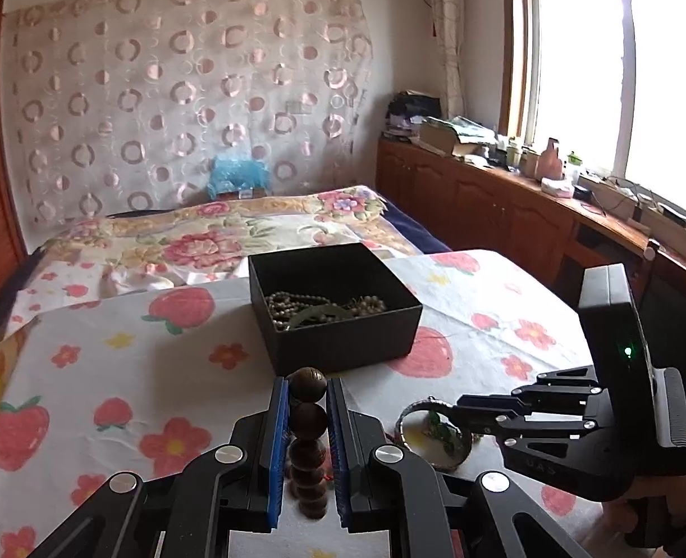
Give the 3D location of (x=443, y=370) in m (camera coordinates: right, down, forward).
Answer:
(0.093, 0.081, 0.299)

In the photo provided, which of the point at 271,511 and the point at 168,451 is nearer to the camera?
the point at 271,511

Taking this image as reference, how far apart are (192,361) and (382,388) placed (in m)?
0.166

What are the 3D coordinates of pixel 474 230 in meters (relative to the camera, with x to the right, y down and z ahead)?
(0.668, -0.251, 1.651)

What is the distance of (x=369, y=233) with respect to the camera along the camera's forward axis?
1.273m

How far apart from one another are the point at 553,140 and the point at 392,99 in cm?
118.6

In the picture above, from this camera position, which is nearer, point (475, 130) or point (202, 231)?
point (202, 231)

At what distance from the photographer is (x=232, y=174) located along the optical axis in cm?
194.7

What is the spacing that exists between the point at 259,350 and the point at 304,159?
199.5cm

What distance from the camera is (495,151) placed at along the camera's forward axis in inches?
68.16

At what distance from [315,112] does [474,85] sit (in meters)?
1.041

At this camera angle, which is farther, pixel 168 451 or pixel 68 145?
pixel 68 145

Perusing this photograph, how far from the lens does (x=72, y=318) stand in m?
0.305

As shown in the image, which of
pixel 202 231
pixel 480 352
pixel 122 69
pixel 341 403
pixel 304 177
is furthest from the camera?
pixel 304 177

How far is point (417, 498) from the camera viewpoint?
0.061 m

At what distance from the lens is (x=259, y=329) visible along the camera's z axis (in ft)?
1.072

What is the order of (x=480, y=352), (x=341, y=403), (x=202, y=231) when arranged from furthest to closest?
(x=202, y=231)
(x=480, y=352)
(x=341, y=403)

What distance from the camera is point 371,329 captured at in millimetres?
273

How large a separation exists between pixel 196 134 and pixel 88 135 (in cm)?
66.7

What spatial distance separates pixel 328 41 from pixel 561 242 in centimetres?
172.6

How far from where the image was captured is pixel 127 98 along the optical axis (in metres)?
1.472

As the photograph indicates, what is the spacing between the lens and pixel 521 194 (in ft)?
4.412

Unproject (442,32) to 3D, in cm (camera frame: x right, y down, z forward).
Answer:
(67.4, -156.9, 173.1)
